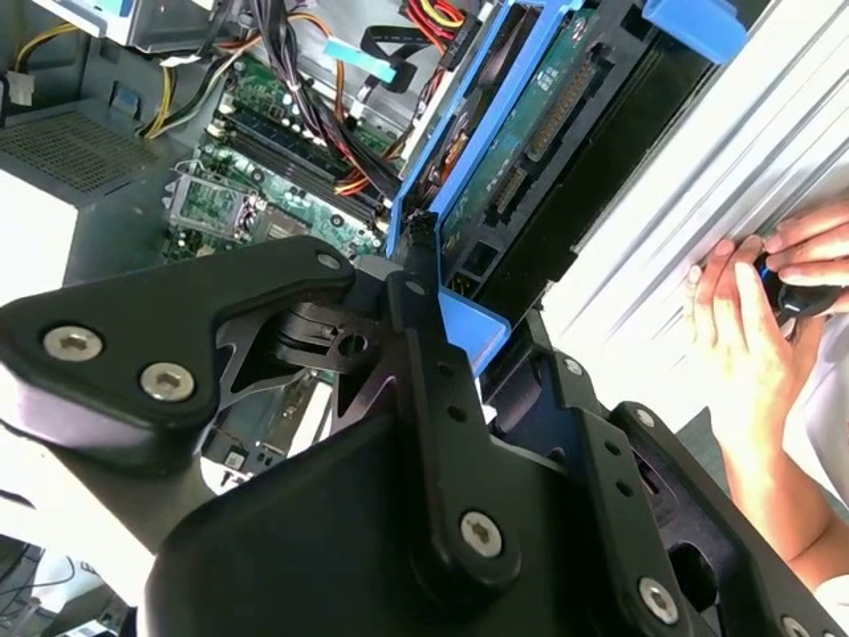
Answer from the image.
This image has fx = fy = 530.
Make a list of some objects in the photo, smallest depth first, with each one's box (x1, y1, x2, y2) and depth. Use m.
1. black cable bundle: [252, 0, 401, 199]; 0.320 m
2. green motherboard: [164, 57, 395, 261]; 0.450 m

